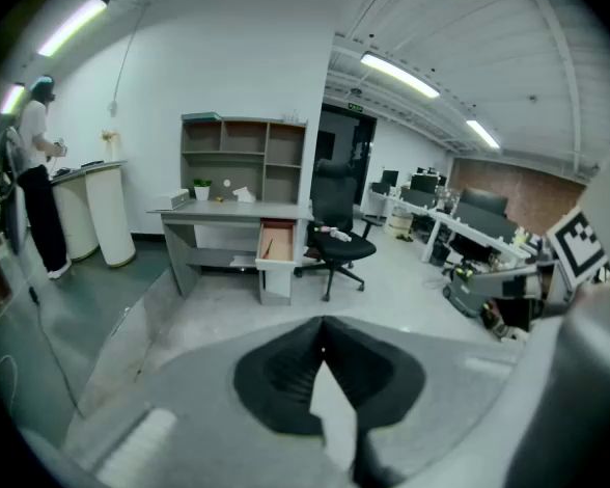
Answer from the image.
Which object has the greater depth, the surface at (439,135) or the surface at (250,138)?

the surface at (439,135)

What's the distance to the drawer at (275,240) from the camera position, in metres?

about 0.96 meters

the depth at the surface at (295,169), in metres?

about 1.19 meters

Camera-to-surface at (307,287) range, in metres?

about 1.49 meters

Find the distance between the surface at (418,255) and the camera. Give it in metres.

about 2.37 meters

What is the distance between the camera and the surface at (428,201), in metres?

about 2.05 meters

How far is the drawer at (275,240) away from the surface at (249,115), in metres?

about 0.95 meters

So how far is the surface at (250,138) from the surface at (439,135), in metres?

about 5.38 meters

